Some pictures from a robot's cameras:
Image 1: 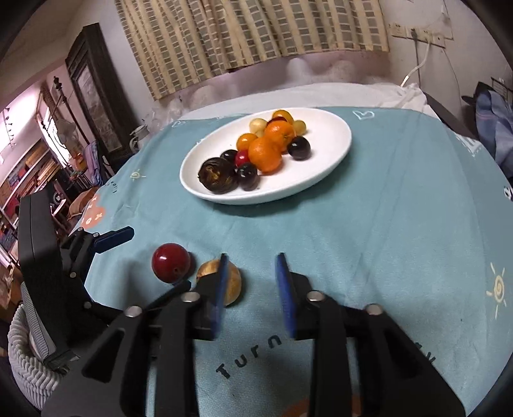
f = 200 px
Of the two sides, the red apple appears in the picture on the left.
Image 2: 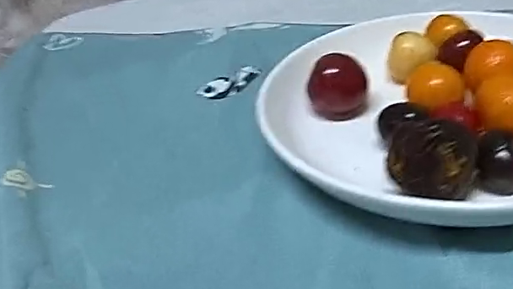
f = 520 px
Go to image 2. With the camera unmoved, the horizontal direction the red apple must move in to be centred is left.
